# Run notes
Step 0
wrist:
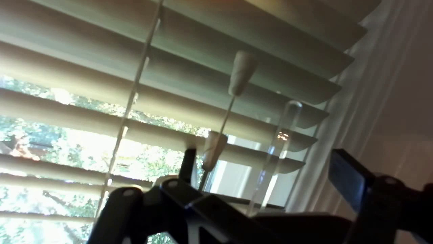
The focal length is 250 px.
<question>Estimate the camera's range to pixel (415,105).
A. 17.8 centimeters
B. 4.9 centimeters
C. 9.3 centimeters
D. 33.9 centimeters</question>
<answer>A. 17.8 centimeters</answer>
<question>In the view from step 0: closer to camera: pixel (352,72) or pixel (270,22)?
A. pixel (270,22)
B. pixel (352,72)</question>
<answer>A. pixel (270,22)</answer>
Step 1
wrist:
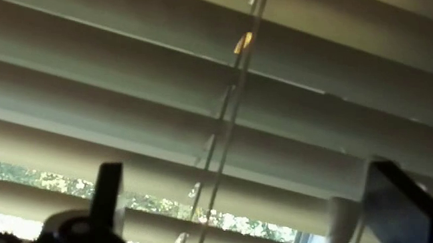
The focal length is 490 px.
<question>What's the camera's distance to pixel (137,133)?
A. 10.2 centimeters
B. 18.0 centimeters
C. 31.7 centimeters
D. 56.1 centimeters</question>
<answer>B. 18.0 centimeters</answer>
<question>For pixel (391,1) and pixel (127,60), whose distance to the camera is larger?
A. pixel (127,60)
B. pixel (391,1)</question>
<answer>B. pixel (391,1)</answer>
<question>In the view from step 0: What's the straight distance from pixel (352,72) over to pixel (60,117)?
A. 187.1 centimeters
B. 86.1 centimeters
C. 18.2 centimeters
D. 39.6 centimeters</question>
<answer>C. 18.2 centimeters</answer>
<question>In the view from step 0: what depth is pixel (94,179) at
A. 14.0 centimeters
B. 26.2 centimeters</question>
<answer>A. 14.0 centimeters</answer>
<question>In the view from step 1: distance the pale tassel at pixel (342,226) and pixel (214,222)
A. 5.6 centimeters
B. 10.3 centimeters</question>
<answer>A. 5.6 centimeters</answer>
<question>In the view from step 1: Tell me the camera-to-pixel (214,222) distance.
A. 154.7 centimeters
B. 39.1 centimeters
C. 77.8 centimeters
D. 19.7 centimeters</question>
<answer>D. 19.7 centimeters</answer>
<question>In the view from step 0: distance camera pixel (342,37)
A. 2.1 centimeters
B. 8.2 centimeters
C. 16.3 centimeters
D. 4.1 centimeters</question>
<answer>C. 16.3 centimeters</answer>
